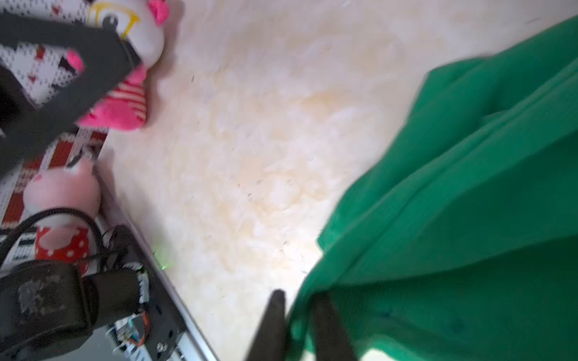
The distance from the camera to the spot at pixel [148, 185] comes out to 38 cm.
Between the spot at pixel [230, 169] and the spot at pixel [183, 139], the lens is nearest to the spot at pixel [230, 169].
The spot at pixel [165, 87] lies at roughly 38 cm from the camera.
The real-world distance between the spot at pixel [202, 31] and the spot at pixel [183, 139] is approximately 15 cm.
Between the spot at pixel [469, 101] and the spot at pixel [202, 31], the more distant from the lens is the spot at pixel [202, 31].
Measured in 3D, the distance from the spot at pixel [230, 169] to the spot at pixel [165, 87] is 19 cm.
In this image, the depth of the spot at pixel [485, 79] is roughly 15 cm.
Between the spot at pixel [148, 185] and the spot at pixel [469, 101], the distance is 41 cm.
